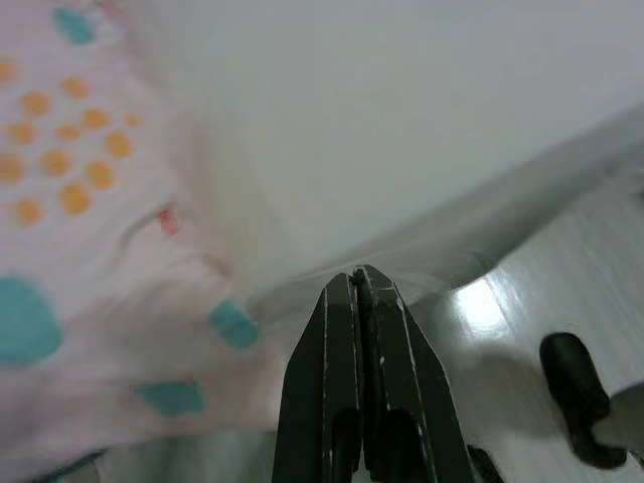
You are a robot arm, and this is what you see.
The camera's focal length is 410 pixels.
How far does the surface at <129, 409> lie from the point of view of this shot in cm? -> 25 cm
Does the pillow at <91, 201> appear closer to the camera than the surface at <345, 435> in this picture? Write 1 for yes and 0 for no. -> 0
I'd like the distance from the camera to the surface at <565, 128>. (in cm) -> 27 cm
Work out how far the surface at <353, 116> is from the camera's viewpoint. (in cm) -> 30 cm
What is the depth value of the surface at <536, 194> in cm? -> 31 cm
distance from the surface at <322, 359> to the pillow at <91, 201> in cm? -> 21 cm
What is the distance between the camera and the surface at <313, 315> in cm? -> 9 cm
